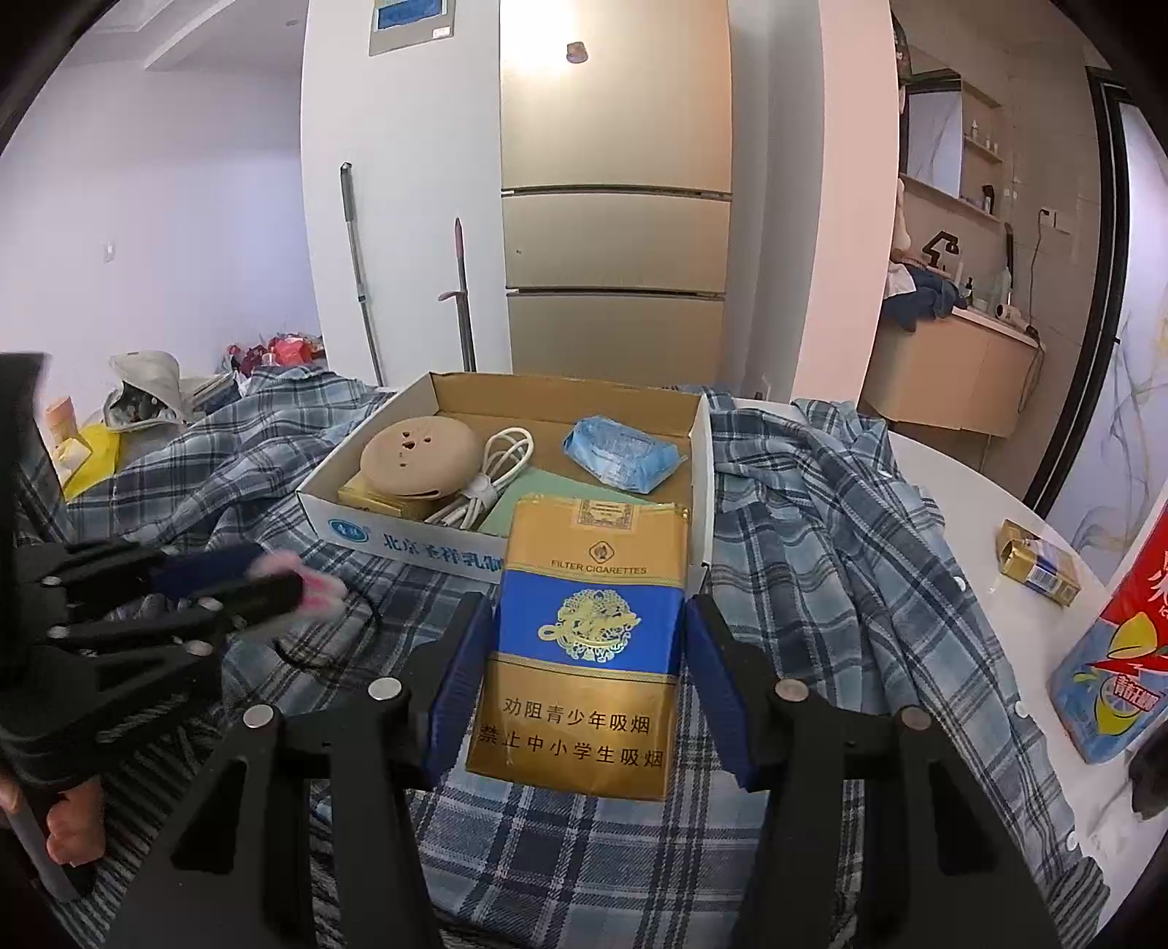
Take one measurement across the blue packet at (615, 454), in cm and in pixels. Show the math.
Physical span ≈ 7.9 cm
Endpoints: (567, 436), (670, 476)
Span in the image = √((670 - 567)² + (476 - 436)²) = 110 px
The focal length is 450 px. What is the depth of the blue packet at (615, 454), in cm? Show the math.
Distance = focal length · physical span / span in the image = 450 · 7.9 / 110 = 32.3 cm
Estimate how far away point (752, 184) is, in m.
1.194
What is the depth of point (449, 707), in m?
0.076
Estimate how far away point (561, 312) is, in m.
1.019
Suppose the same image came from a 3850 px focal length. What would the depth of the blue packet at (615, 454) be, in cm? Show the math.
Distance = focal length · physical span / span in the image = 3850 · 7.9 / 110 = 276.5 cm
